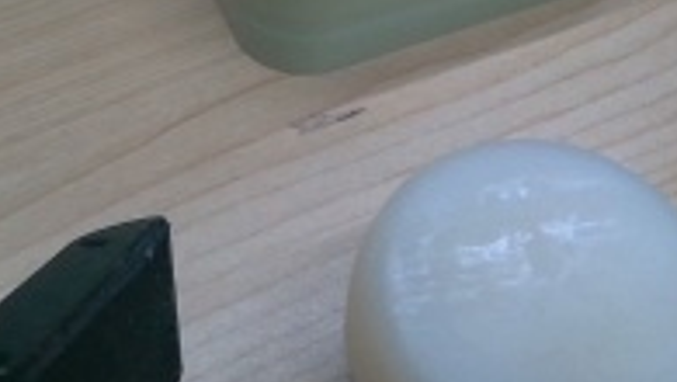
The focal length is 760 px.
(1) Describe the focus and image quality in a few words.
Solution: Soft, slightly blurry, low resolution.
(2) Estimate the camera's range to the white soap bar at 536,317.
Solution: 118 millimeters
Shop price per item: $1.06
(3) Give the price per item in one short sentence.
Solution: The price per item is $1.06.
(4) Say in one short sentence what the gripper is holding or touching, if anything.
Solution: The gripper doesn't appear to be holding anything in view.
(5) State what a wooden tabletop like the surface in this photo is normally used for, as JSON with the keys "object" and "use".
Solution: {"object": "wooden tabletop", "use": "supporting items placed on it"}
